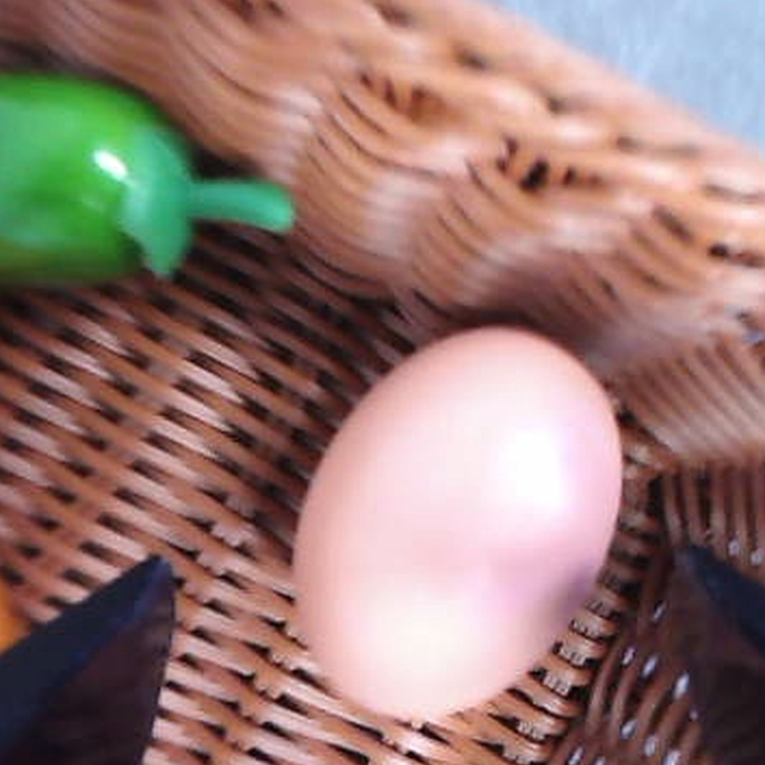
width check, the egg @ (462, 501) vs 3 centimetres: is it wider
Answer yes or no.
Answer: Yes
